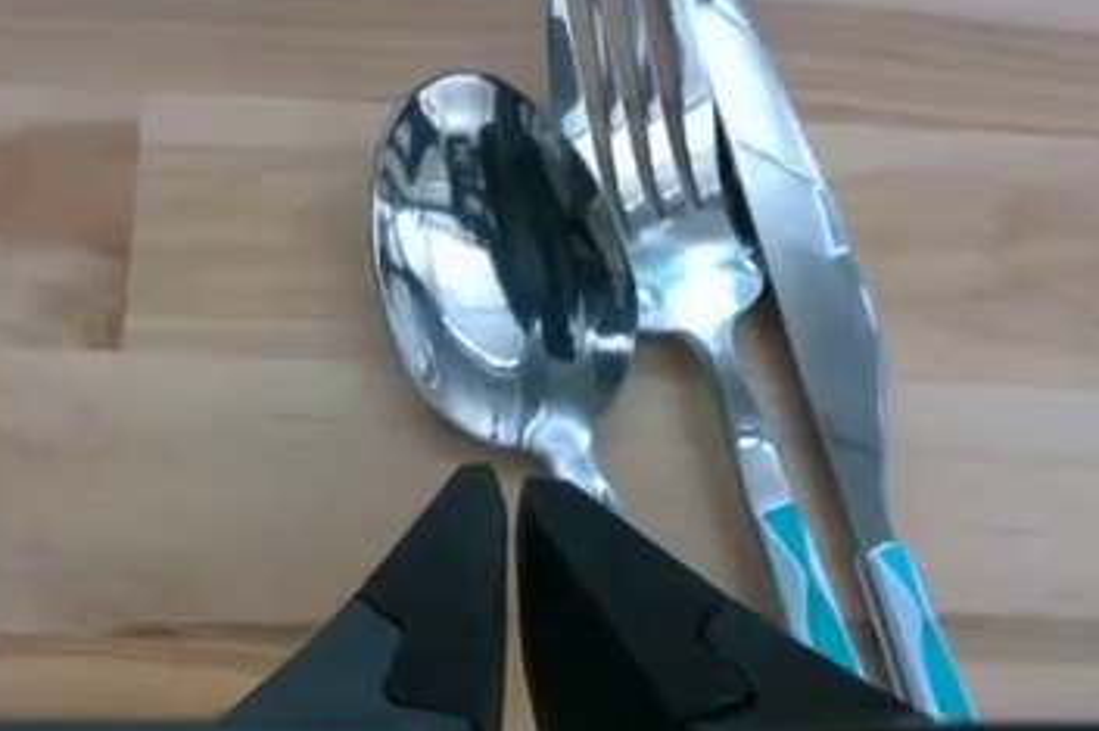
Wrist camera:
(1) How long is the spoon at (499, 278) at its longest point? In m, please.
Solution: It comes to about 0.06 m.
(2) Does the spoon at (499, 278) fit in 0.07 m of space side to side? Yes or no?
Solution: yes
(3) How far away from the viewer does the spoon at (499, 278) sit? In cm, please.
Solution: Approximately 15 cm.
